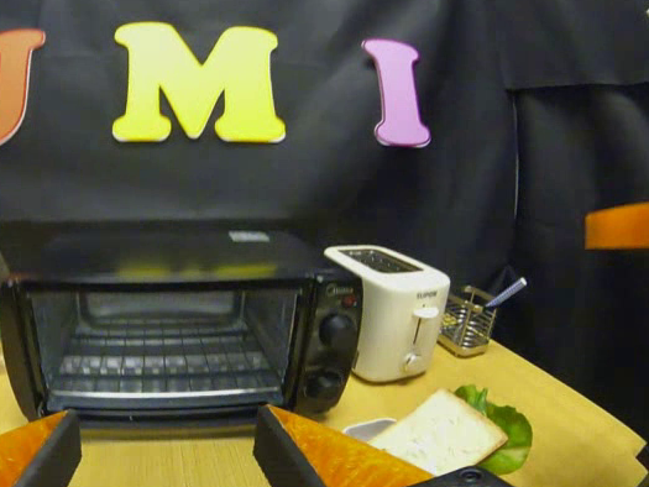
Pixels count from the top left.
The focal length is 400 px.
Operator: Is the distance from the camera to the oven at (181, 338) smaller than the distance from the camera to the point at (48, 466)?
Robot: No.
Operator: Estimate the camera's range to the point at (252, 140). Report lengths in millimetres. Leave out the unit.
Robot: 736
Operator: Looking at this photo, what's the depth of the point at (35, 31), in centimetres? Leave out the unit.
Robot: 51.1
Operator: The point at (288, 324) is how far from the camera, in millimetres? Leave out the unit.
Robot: 364
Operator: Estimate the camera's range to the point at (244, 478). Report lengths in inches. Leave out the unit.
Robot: 12.0
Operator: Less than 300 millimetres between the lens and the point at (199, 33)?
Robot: No.
